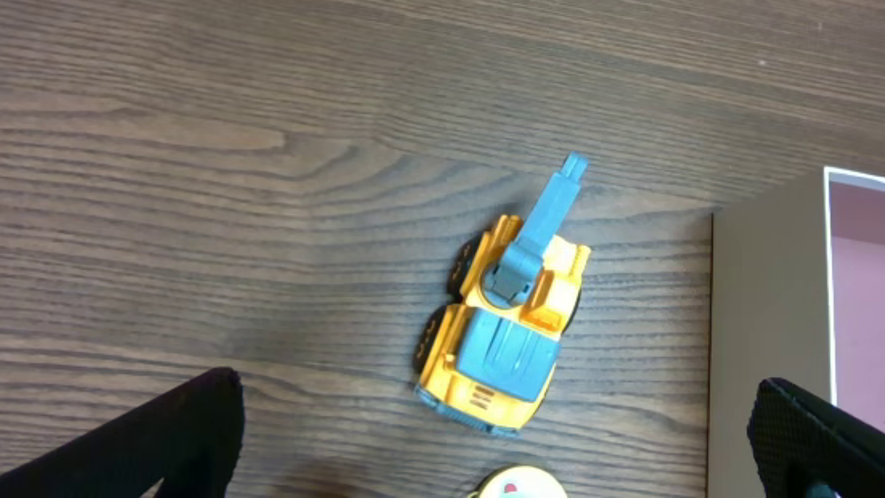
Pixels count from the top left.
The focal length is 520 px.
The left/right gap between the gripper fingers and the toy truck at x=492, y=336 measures 0.3 centimetres to the left.
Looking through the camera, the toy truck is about 21.5 centimetres away.
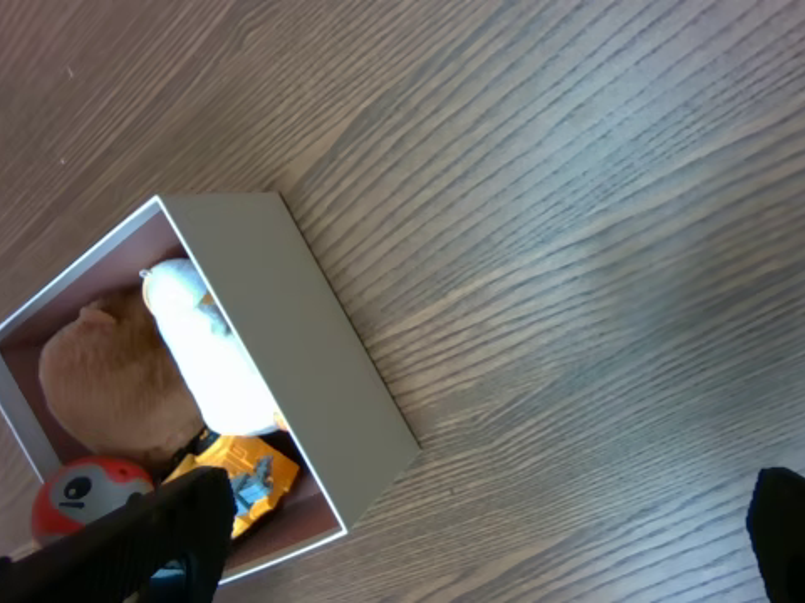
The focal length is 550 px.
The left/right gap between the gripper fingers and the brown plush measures 21.7 centimetres to the left.
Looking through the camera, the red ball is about 31.6 centimetres away.
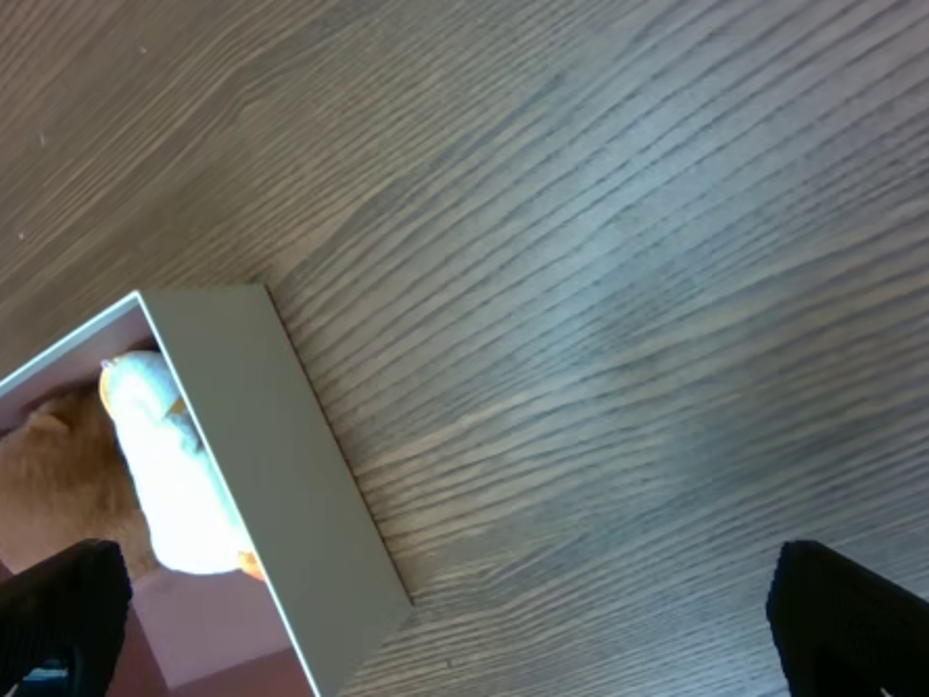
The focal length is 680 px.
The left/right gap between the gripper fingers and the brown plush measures 19.1 centimetres to the left.
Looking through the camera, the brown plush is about 33.6 centimetres away.
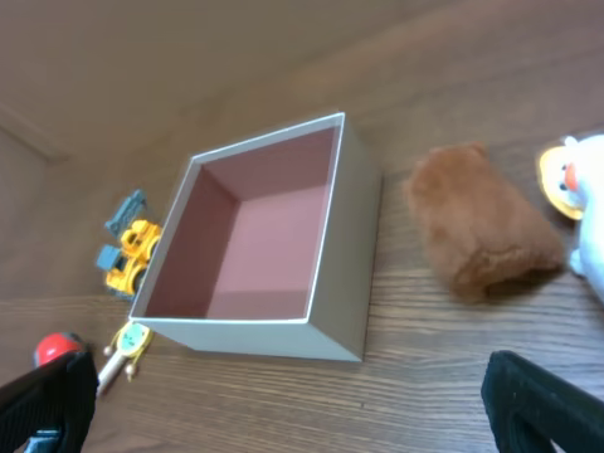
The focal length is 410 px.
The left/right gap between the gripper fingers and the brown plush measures 12.7 centimetres to the right.
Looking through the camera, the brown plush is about 25.2 centimetres away.
